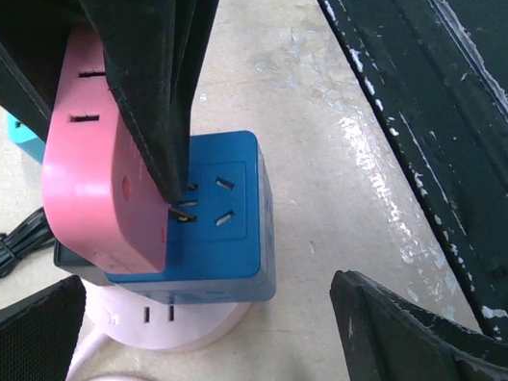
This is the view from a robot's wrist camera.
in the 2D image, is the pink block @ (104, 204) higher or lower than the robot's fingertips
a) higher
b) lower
a) higher
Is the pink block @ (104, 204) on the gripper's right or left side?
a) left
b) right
a) left
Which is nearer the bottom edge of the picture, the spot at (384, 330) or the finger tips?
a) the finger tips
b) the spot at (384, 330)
b) the spot at (384, 330)
